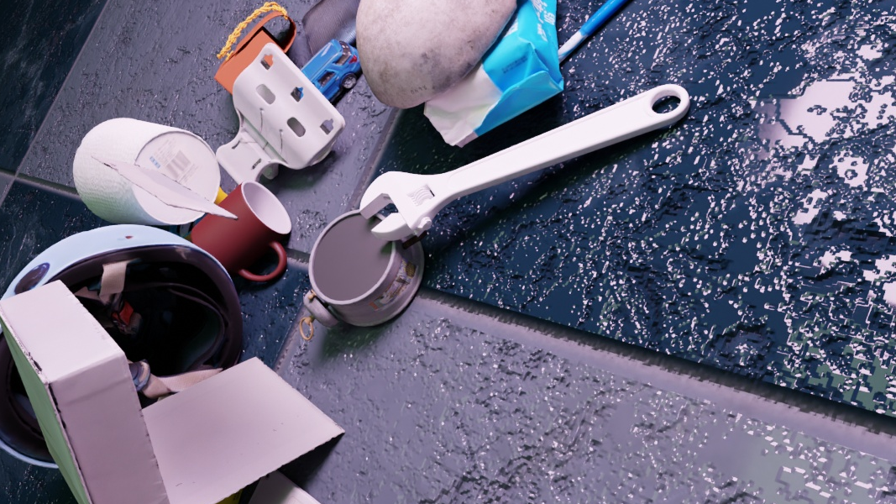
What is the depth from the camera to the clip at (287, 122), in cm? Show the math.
Edge pixels: (224, 170), (313, 84)
Physical size across the view ≈ 13.6 cm
Apparent size = √((313 − 224)² + (170 − 84)²) = 124 px
Focal length ≈ 770 px
Distance = focal length × physical size ÷ apparent size = 770 × 13.6 ÷ 124 = 84.5 cm
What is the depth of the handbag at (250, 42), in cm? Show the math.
Edge pixels: (214, 78), (293, 20)
Physical size across the view ≈ 11.9 cm
Apparent size = √((293 − 214)² + (78 − 20)²) = 98 px
Distance = focal length × physical size ÷ apparent size = 770 × 11.9 ÷ 98 = 93.5 cm
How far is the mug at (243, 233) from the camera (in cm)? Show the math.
Edge pixels: (219, 204), (285, 270)
Physical size across the view ≈ 10.1 cm
Apparent size = √((285 − 219)² + (270 − 204)²) = 93 px
Distance = focal length × physical size ÷ apparent size = 770 × 10.1 ÷ 93 = 83.6 cm
